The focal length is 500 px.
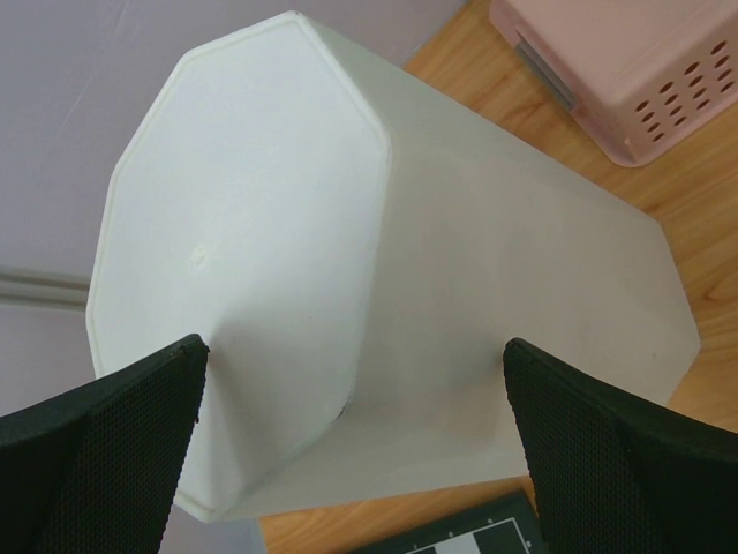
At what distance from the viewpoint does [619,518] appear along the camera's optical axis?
3.30 inches

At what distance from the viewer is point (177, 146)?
0.553ft

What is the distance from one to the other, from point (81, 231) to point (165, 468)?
487 millimetres

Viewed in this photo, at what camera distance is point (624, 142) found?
0.325 metres

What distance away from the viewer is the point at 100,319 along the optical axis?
0.189 meters

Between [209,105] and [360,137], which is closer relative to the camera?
[360,137]

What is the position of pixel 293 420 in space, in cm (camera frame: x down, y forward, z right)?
(3.4, 11.8, -1.8)

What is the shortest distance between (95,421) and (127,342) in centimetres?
9.7

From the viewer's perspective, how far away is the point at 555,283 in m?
0.178

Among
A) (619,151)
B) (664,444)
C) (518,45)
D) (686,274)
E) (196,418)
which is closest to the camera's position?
(664,444)

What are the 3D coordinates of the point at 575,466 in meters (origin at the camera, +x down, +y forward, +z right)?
(0.038, 0.100, 0.042)

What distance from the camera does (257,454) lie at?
123 mm

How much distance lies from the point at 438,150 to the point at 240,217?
0.058 metres

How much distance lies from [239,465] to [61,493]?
5.5 centimetres

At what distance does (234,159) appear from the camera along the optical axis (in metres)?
0.148

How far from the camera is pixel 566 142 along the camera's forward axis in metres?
0.384

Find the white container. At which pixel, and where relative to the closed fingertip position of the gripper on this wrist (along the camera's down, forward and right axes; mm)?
(319, 231), offset (-31, -26, -7)

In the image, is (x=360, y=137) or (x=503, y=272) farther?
(x=503, y=272)
